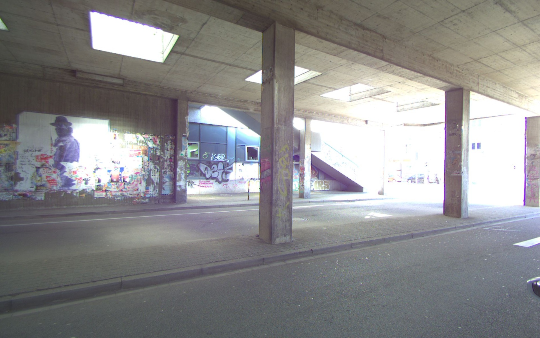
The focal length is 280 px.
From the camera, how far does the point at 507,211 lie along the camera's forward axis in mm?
10352

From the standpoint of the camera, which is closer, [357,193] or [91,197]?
[91,197]

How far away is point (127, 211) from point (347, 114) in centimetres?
1336

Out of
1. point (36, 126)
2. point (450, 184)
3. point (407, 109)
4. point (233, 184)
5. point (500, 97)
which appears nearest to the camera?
point (450, 184)

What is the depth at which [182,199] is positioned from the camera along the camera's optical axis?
40.7 ft

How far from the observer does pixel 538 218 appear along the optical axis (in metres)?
9.14

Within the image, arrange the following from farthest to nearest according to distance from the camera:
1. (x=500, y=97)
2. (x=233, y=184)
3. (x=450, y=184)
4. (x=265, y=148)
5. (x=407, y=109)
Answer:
(x=233, y=184) > (x=407, y=109) > (x=500, y=97) > (x=450, y=184) > (x=265, y=148)

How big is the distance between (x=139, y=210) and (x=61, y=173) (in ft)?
10.6

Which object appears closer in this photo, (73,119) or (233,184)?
(73,119)

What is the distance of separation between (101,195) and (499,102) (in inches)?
632

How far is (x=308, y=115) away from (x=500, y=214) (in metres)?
9.83

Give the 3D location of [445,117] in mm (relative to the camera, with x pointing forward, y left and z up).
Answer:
(9295, -5838, 1712)

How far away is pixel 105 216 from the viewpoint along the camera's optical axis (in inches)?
345

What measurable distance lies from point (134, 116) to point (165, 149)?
1.74 m

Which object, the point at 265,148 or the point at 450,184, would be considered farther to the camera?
the point at 450,184

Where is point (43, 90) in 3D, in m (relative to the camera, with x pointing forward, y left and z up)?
(9.97, 8.24, 2.78)

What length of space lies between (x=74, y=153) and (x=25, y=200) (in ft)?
7.14

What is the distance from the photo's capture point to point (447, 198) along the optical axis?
9.20 meters

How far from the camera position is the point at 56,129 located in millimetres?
10179

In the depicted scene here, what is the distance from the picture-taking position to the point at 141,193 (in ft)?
38.3

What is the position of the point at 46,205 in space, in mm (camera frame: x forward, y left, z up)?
(10024, 8164, -1200)

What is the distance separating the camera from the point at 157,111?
472 inches

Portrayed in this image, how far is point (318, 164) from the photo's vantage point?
2041 centimetres
